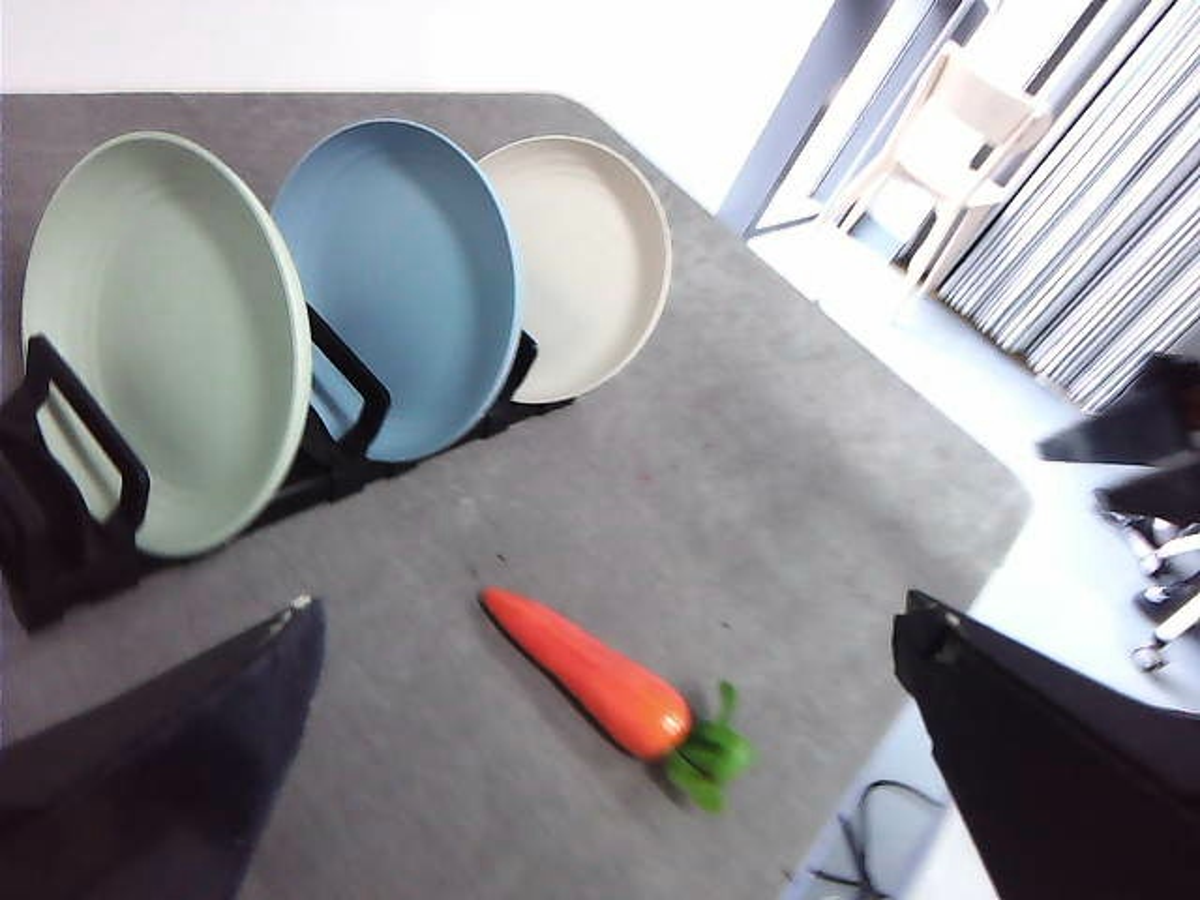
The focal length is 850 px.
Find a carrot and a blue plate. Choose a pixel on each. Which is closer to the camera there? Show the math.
Carrot: at (630, 702), depth: about 48.2 cm
Blue plate: at (394, 225), depth: about 54.0 cm
Compare the depths: 48.2 < 54.0
Answer: carrot
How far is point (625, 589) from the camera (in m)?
0.589
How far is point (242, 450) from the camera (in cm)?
42.4
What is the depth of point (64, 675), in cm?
40.1
